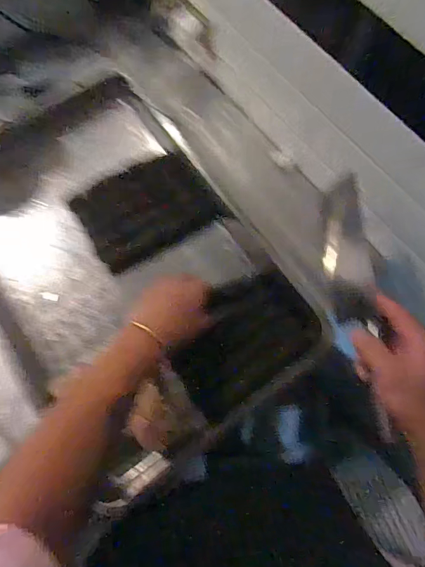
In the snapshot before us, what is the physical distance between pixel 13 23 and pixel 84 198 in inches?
12.99

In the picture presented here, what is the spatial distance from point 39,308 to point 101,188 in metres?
0.22

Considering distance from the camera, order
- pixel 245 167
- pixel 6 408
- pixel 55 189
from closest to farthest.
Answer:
pixel 6 408 → pixel 55 189 → pixel 245 167

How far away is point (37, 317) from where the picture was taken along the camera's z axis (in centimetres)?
58.1

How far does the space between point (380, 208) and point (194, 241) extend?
0.921 ft

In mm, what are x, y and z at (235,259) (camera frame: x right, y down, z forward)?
(35, -37, 586)

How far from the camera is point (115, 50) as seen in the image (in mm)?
723

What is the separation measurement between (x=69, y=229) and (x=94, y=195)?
2.71 inches

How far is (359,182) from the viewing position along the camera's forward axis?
56.5 cm

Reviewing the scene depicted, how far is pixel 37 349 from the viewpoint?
0.57 m

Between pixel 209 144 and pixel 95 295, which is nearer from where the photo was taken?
pixel 95 295

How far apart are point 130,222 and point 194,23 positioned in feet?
1.15

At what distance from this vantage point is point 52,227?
60.8cm

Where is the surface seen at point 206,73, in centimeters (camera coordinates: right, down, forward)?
(-1.2, -40.8, 73.3)

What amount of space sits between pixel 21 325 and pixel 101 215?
8.21 inches

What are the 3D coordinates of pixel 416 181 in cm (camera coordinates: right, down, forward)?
(26.4, -13.2, 48.9)

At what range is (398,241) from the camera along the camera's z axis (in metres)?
0.54

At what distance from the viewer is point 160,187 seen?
0.61 metres

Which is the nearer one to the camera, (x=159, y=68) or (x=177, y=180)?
(x=177, y=180)

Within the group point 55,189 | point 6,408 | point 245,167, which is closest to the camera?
point 6,408

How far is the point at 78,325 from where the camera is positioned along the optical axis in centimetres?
58.1

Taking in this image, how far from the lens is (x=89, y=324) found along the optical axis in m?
0.58

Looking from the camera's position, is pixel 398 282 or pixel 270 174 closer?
pixel 398 282
